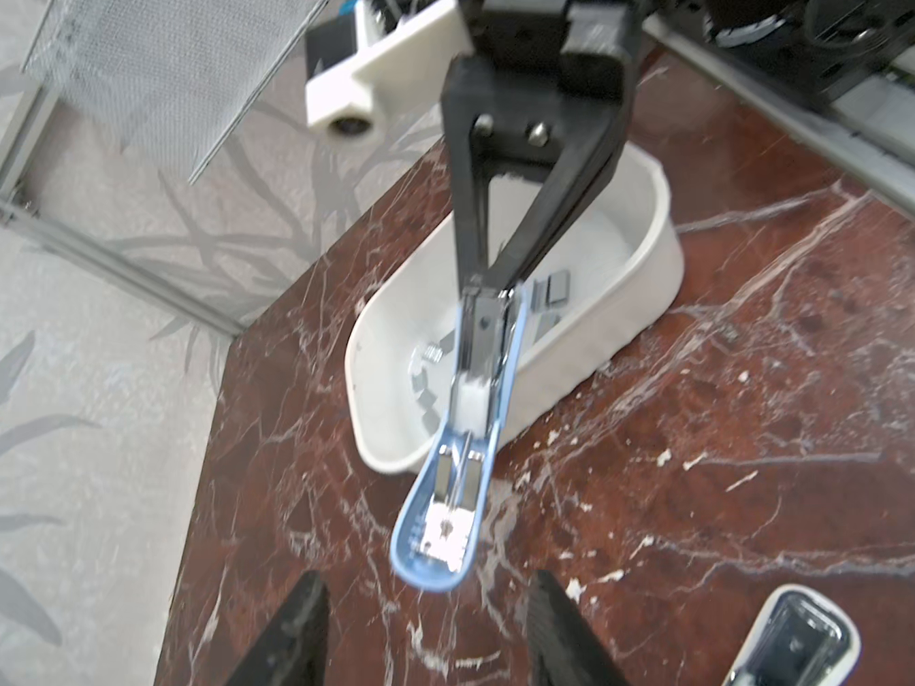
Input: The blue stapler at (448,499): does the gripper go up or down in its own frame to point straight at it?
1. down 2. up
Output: 1.
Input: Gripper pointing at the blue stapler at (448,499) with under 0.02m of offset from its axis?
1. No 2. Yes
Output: 1.
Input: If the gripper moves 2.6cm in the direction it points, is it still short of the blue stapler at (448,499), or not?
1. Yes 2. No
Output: 1.
